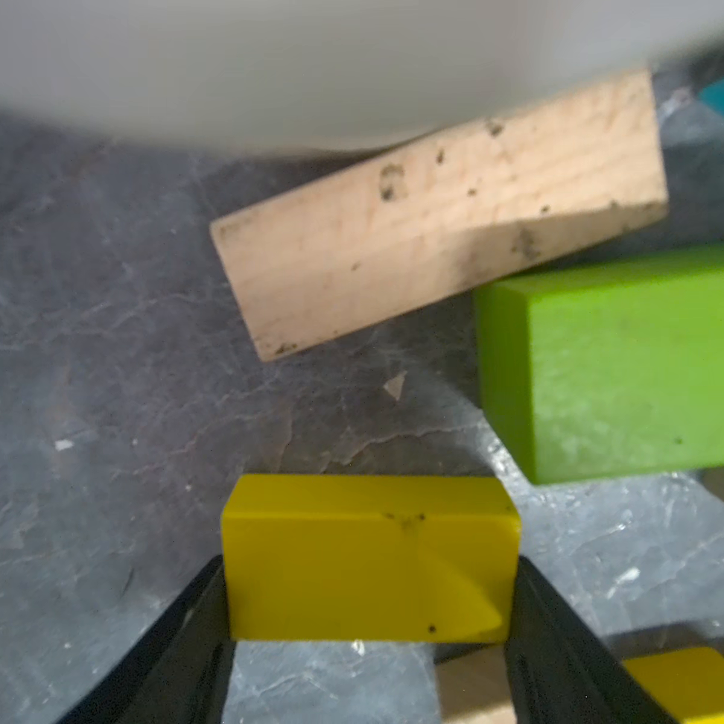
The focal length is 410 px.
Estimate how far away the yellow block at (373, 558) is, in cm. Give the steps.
Real size: about 6.1 cm
Edge pixels: (224, 556), (517, 560)
Size in the image = sqrt((517 - 224)^2 + (560 - 556)^2) = 293 px
Depth = focal length * real size / size in the image = 410 * 6.1 / 293 = 8.5 cm
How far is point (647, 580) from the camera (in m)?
0.098
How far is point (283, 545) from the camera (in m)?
0.083
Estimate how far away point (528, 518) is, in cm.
9.5
